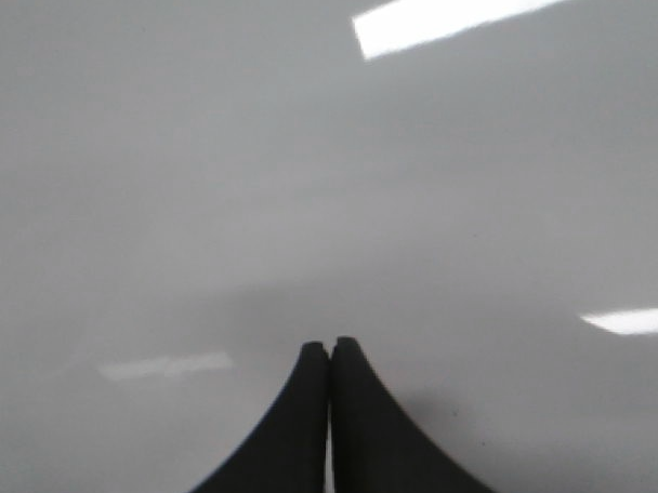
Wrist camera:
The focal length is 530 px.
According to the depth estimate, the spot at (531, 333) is 16.6 cm from the camera.
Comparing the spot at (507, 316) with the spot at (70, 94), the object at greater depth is the spot at (70, 94).
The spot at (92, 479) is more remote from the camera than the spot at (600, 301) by 5.9 cm.
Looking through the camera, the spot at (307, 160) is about 18.7 cm away.
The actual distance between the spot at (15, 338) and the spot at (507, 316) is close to 19.9 cm.
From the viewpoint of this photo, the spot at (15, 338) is 22.8 cm away.
